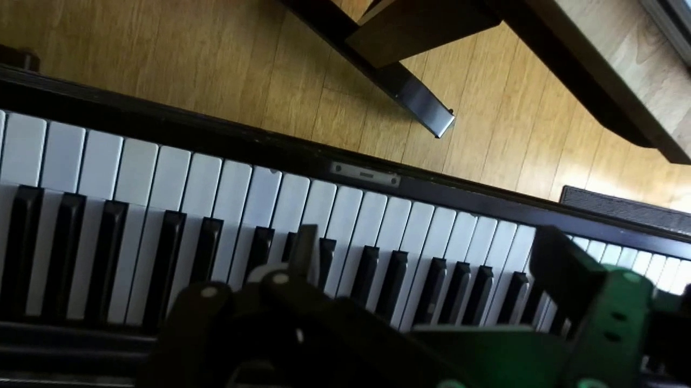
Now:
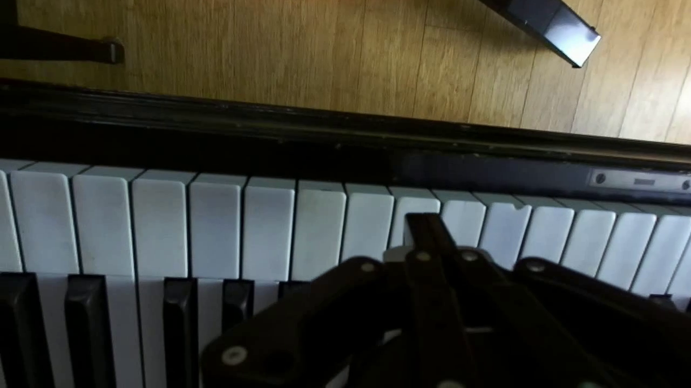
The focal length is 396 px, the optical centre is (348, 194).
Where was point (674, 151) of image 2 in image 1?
[399, 165]
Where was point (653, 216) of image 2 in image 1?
[360, 191]
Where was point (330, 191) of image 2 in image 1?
[149, 144]
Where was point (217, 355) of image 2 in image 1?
on the gripper
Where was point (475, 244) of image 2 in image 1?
[245, 194]
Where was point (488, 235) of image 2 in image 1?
[254, 188]
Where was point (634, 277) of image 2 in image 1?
[354, 232]
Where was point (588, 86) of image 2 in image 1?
[451, 156]
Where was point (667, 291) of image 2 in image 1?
[376, 244]
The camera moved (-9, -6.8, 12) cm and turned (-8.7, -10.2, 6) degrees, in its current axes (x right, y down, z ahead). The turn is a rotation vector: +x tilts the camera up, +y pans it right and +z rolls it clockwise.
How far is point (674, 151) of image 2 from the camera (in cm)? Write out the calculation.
Match in image 1: (399, 165)
Lens distortion: small
Without the rotation = (399, 165) rotated by (8.7, 10.2, -6) degrees = (469, 91)
Shift in x = 469 - 674 = -205 px
Pixels from centre = 469 - 348 = 121 px
Depth = (focal length * move right - pixels from centre * move ahead) / shift = (396 * (-9) - 121 * 12) / (-205) = (-3564 - 1452) / (-205) = -5016 / (-205) = 24.5 cm
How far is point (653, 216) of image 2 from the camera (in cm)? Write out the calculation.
Match in image 1: (360, 191)
Lens distortion: small
Without the rotation = (360, 191) rotated by (8.7, 10.2, -6) degrees = (429, 124)
Shift in x = 429 - 653 = -224 px
Pixels from centre = 429 - 348 = 81 px
Depth = (focal length * move right - pixels from centre * move ahead) / shift = (396 * (-9) - 81 * 12) / (-224) = (-3564 - 972) / (-224) = -4536 / (-224) = 20.2 cm
